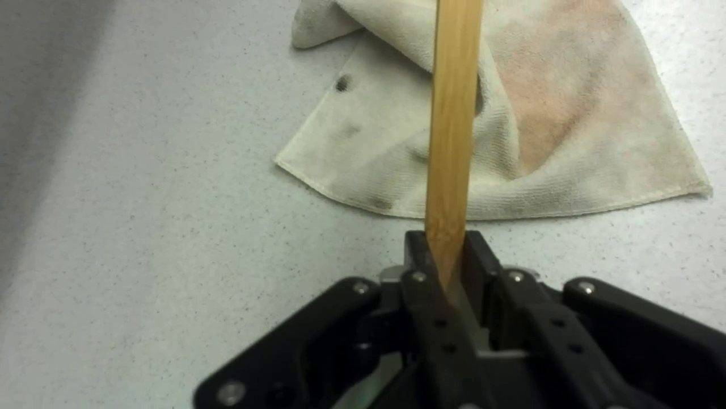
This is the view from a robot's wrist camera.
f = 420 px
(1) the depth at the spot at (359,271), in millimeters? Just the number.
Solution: 286
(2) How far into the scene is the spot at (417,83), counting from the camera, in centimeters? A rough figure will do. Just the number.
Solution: 31
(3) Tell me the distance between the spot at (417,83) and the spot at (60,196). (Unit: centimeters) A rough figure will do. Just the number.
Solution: 33
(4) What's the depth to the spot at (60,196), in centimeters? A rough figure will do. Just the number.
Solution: 37
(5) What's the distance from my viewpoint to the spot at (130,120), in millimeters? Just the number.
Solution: 374
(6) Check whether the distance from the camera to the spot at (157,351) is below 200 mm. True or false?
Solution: false
